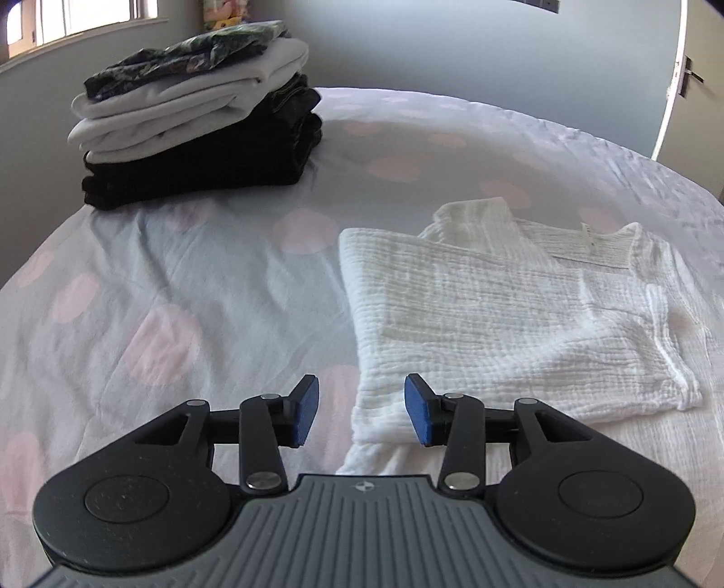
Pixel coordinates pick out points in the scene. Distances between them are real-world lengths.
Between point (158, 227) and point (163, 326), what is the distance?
0.16 meters

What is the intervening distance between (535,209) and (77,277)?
0.55m

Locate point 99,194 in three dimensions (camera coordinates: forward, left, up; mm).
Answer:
(343, 370, 150)

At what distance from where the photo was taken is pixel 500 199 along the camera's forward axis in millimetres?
340

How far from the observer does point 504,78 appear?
4.256 ft

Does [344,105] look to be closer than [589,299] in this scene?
No

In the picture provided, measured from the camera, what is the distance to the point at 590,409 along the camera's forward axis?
186 mm

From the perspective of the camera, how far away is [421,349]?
0.692 feet

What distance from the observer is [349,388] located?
0.20 meters

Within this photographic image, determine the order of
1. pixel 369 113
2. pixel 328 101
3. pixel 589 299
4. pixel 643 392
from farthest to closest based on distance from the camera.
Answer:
pixel 328 101 → pixel 369 113 → pixel 589 299 → pixel 643 392

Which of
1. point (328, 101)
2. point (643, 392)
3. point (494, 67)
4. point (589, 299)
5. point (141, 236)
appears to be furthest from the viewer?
point (494, 67)

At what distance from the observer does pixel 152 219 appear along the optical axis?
1.112ft

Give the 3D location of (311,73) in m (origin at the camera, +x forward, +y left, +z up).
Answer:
(1.497, 0.285, 1.243)

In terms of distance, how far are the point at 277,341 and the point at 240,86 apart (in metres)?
0.23

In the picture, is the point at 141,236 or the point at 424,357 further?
the point at 141,236

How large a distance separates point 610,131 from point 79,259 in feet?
6.96

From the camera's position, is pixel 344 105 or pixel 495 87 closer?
pixel 344 105

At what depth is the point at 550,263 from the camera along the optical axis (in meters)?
0.29

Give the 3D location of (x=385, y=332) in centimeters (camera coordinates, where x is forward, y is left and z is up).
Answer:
(21.5, -1.4, -1.9)

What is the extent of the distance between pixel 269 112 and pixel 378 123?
31.2 cm

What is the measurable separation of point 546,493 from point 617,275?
1.146ft

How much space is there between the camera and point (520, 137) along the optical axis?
1.986ft

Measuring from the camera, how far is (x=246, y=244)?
0.990 feet
